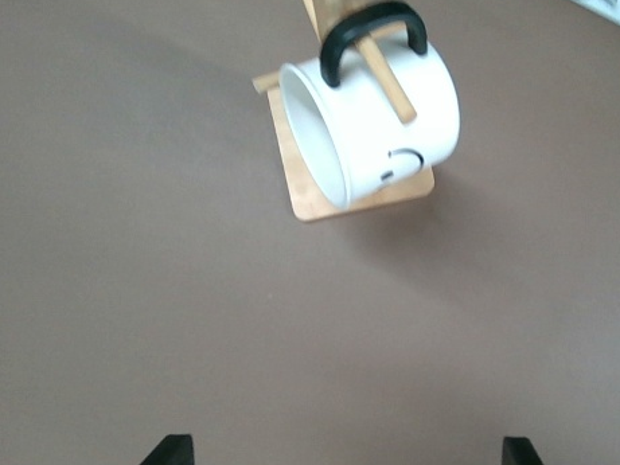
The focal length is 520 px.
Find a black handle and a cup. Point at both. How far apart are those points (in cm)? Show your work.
Black handle: pixel (386, 12), depth ≈ 27.2 cm
Cup: pixel (357, 148), depth ≈ 29.7 cm
Difference across the image ≈ 6.8 cm
Depth difference = 29.7 − 27.2 = 2.5 cm
Total distance = √(difference across the image² + depth difference²) = √(6.8² + 2.5²) = 7.2 cm
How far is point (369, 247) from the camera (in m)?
0.591
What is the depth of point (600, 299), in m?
0.598
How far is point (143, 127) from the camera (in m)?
0.588
